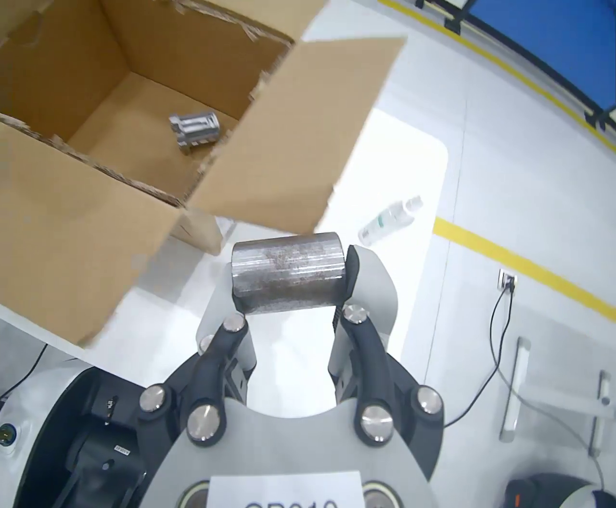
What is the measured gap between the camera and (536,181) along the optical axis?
1.343 metres

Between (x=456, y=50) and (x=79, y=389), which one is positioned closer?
(x=79, y=389)

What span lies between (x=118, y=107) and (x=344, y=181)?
1.324 feet

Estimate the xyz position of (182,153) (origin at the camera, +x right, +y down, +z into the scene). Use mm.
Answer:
(-191, -165, 366)

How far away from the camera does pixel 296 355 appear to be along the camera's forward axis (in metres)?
0.332

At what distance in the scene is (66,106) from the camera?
314 millimetres

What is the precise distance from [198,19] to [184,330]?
0.396 metres

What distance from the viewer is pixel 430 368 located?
960 mm

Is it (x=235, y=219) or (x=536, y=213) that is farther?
(x=536, y=213)

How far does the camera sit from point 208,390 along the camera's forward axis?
0.065 m

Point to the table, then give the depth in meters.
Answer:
(418, 158), 0.450 meters

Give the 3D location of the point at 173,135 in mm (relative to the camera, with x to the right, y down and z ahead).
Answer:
(-208, -199, 370)

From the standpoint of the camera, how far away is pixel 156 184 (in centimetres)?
34.8

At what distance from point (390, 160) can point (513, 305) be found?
1.190 metres

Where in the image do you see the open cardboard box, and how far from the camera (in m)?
(72, 225), 0.171 m

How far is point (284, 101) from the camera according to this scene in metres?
0.212

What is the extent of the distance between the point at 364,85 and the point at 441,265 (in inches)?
42.76

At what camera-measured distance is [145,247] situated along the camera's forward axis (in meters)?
0.178

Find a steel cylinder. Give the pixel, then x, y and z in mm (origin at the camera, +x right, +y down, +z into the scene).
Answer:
[288, 265], at (-6, 5, 108)

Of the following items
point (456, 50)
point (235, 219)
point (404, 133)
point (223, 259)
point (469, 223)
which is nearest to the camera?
point (235, 219)

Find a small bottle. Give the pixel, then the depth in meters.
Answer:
(391, 219), 0.307 meters
